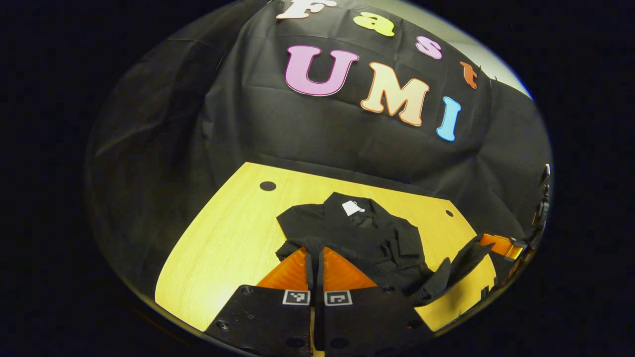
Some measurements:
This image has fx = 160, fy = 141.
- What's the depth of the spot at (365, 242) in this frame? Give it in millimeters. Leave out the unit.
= 309
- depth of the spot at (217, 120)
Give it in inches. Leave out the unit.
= 23.8
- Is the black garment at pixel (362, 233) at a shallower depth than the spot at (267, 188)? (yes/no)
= Yes.
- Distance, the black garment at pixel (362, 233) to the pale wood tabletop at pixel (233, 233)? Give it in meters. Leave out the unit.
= 0.288
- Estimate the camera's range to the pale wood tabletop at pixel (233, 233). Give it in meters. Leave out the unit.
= 0.285
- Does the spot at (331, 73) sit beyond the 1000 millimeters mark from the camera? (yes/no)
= No.
